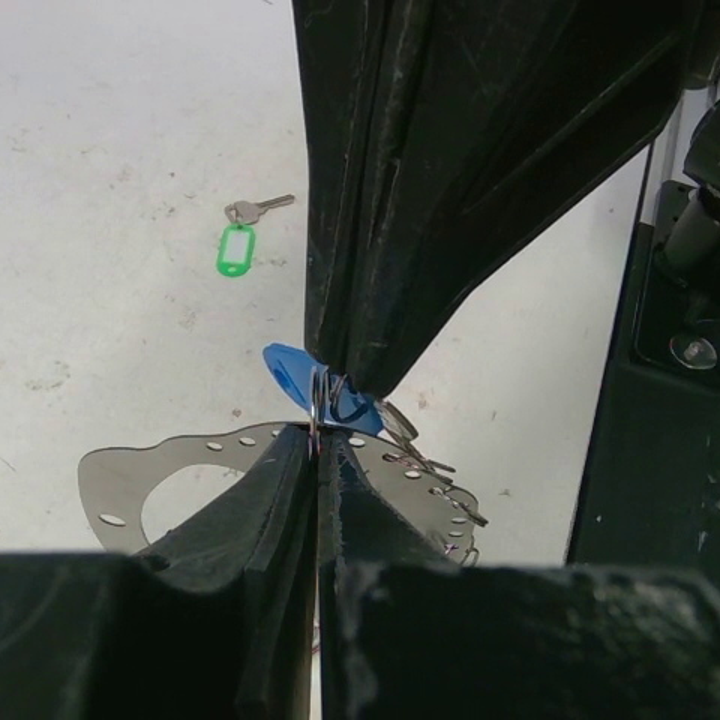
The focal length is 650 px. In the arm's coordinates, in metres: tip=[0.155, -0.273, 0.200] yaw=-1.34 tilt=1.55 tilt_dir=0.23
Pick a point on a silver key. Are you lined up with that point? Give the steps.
Silver key: pixel (242, 210)
Going straight down, the gripper lands at: (316, 441)
Gap right in the image ≈ -0.053 m
Gap up in the image ≈ 0.303 m
Image right, in the arm's axes = (cos(yaw), sin(yaw)) = (cos(-1.34), sin(-1.34)) = (0.229, -0.973)
Image up, in the arm's axes = (-sin(yaw), cos(yaw)) = (0.973, 0.229)
Move = gap right · image right + gap up · image up = -0.053 · (0.229, -0.973) + 0.303 · (0.973, 0.229) = (0.283, 0.121) m
Goal = tip + move = (0.155, -0.273) + (0.283, 0.121) = (0.438, -0.152) m
Distance to move = √(0.283² + 0.121²) = 0.308 m
Lined up (within 0.02 m)? 0.308 ≥ 0.02, so no
